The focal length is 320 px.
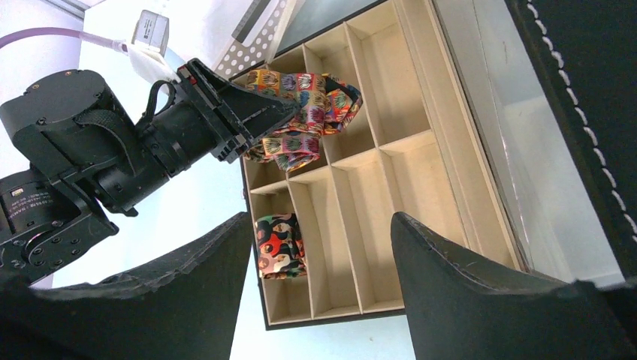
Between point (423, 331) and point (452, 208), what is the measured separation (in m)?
0.27

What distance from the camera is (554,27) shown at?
0.08m

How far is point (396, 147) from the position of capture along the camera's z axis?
35.3 cm

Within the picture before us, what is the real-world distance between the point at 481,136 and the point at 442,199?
0.282ft

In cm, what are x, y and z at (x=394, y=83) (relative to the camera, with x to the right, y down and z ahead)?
(8.9, -11.7, 39.1)

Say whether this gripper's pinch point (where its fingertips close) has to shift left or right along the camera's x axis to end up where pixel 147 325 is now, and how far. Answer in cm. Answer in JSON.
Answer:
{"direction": "left", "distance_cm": 3.3}

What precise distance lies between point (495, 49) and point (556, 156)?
0.13 meters

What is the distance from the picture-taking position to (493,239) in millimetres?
283

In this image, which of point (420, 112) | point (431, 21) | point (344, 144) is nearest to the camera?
point (431, 21)

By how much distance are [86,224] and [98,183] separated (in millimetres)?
36

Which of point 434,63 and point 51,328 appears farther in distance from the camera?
point 434,63

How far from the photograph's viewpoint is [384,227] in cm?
37.5

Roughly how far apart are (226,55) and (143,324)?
0.41 metres

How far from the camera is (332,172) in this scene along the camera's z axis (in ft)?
1.22

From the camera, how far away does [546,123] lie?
31.6cm

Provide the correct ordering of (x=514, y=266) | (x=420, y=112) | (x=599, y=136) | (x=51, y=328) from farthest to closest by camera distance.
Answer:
1. (x=420, y=112)
2. (x=514, y=266)
3. (x=599, y=136)
4. (x=51, y=328)

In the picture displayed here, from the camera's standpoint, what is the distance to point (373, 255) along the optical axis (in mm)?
376

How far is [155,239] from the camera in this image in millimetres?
550

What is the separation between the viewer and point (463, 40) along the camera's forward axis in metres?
0.36

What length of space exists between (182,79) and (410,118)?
0.25 meters

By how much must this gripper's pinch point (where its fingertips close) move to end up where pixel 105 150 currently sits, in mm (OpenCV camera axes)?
(-166, -41, 98)

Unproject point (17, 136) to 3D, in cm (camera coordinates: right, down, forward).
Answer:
(-20.2, -2.9, 21.3)

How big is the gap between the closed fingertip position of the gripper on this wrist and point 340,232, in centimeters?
25.3

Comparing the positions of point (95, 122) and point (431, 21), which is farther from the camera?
point (431, 21)

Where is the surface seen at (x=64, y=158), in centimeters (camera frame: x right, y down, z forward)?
(-19.0, -1.6, 23.8)

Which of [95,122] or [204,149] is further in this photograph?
[204,149]

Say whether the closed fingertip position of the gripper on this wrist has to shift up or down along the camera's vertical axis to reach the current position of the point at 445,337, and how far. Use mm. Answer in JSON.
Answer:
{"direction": "down", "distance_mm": 23}
